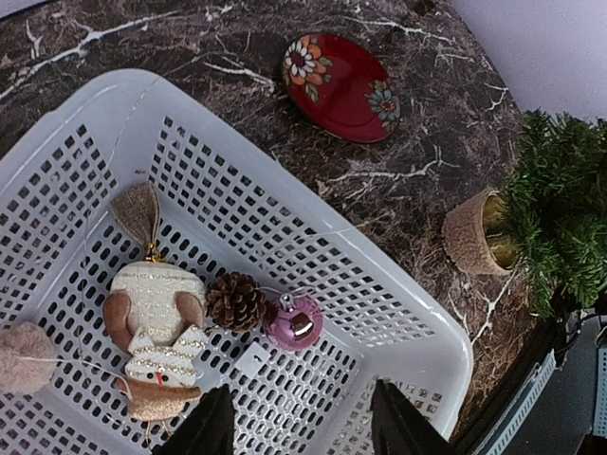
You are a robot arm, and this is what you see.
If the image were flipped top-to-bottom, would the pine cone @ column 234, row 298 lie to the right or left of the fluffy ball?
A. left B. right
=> B. right
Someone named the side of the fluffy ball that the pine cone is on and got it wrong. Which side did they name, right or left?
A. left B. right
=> A. left
